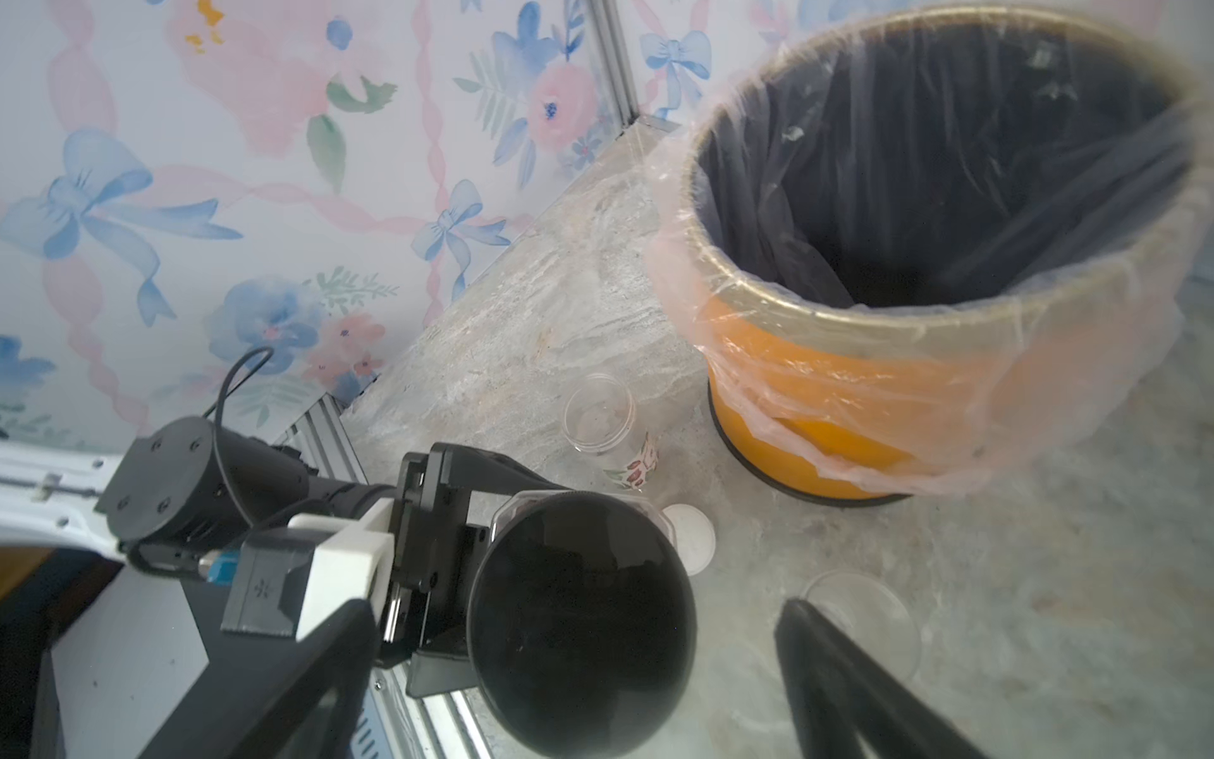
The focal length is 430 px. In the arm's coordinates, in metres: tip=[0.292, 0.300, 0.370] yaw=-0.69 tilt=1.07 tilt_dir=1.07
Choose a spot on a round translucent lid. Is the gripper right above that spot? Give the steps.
Round translucent lid: at (873, 611)
Where the gripper would land: (653, 643)
Offset right in the image ≈ 0.138 m
Offset up in the image ≈ 0.035 m
Image right, in the arm's axes = (cos(yaw), sin(yaw)) = (cos(-0.69), sin(-0.69)) = (0.771, -0.637)
Image up, in the arm's axes = (-sin(yaw), cos(yaw)) = (0.637, 0.771)
Move = offset right × image right + offset up × image up = 0.138 × (0.771, -0.637) + 0.035 × (0.637, 0.771) = (0.129, -0.061) m
Target = tip + move = (0.292, 0.300) + (0.129, -0.061) = (0.421, 0.239) m
Length of the move = √(0.129² + (-0.061)²) = 0.143 m
Lined up (within 0.02 m)? 0.143 ≥ 0.02, so no
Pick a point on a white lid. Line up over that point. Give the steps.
White lid: at (690, 538)
Where the gripper would land: (653, 643)
Offset right in the image ≈ -0.006 m (measured in the arm's xy plane; from this camera angle, the point appears right of the landing spot)
Offset up in the image ≈ 0.098 m
Image right, in the arm's axes = (cos(yaw), sin(yaw)) = (cos(-0.69), sin(-0.69)) = (0.771, -0.637)
Image up, in the arm's axes = (-sin(yaw), cos(yaw)) = (0.637, 0.771)
Move = offset right × image right + offset up × image up = -0.006 × (0.771, -0.637) + 0.098 × (0.637, 0.771) = (0.058, 0.079) m
Target = tip + move = (0.292, 0.300) + (0.058, 0.079) = (0.350, 0.379) m
Length of the move = √(0.058² + 0.079²) = 0.098 m
Lined up already (within 0.02 m)? 0.098 ≥ 0.02, so no
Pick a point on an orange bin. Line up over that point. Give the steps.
Orange bin: at (775, 375)
Where the gripper would land: (653, 643)
Offset right in the image ≈ 0.072 m
Offset up in the image ≈ 0.124 m
Image right, in the arm's axes = (cos(yaw), sin(yaw)) = (cos(-0.69), sin(-0.69)) = (0.771, -0.637)
Image up, in the arm's axes = (-sin(yaw), cos(yaw)) = (0.637, 0.771)
Move = offset right × image right + offset up × image up = 0.072 × (0.771, -0.637) + 0.124 × (0.637, 0.771) = (0.135, 0.050) m
Target = tip + move = (0.292, 0.300) + (0.135, 0.050) = (0.427, 0.350) m
Length of the move = √(0.135² + 0.050²) = 0.144 m
Lined up already (within 0.02 m)? 0.144 ≥ 0.02, so no
